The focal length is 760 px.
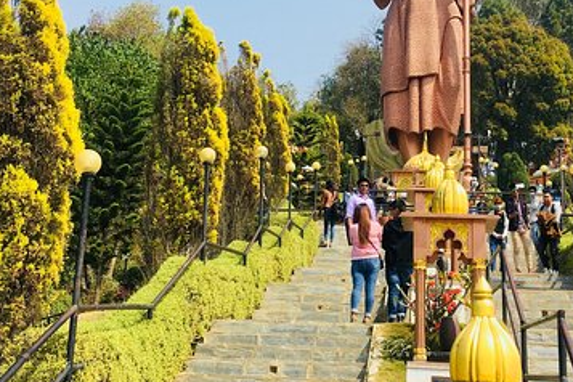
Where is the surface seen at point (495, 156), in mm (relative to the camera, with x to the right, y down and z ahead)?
(9914, -1625, 35235)

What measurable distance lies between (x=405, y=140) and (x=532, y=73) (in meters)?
23.6

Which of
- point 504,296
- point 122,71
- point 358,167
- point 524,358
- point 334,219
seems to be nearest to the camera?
point 524,358

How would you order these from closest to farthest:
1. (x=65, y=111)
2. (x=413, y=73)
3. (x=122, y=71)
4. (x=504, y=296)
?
1. (x=504, y=296)
2. (x=65, y=111)
3. (x=413, y=73)
4. (x=122, y=71)

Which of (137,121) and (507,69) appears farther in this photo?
(507,69)

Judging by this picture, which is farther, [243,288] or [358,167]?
[358,167]

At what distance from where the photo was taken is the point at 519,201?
14.9 meters

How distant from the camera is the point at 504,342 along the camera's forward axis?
293 cm

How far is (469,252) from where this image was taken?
656cm

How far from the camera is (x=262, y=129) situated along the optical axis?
18.8m

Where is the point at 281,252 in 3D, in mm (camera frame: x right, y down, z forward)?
(-66, 1034, 12931)

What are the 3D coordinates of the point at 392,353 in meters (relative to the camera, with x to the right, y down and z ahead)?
(0.99, 1.52, 7.12)

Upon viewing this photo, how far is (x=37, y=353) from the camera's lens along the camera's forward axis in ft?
21.4

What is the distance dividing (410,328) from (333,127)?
833 inches

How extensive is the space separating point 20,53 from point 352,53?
33.3 meters

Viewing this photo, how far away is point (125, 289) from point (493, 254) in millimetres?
9131

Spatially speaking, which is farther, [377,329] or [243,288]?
[243,288]

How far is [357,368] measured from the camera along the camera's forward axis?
7.84m

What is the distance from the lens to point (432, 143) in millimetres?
12459

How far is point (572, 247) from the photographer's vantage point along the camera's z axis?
13212 mm

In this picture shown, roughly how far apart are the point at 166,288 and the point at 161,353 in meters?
0.79

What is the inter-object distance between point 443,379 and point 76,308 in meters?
2.94

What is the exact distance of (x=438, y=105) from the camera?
1215 centimetres
